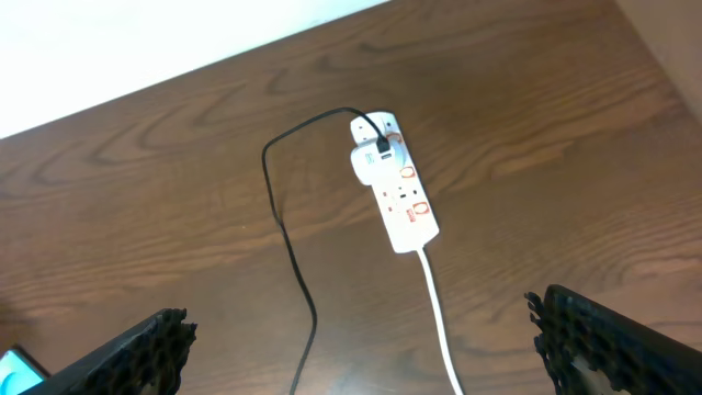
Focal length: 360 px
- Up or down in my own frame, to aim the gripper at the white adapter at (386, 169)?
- Down.
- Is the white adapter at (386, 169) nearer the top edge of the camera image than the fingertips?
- Yes.
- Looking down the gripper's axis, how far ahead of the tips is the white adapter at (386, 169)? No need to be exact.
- ~37 centimetres.
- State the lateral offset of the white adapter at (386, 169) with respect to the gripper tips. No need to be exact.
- Right 5 centimetres.
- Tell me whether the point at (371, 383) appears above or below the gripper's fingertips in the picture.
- Below.
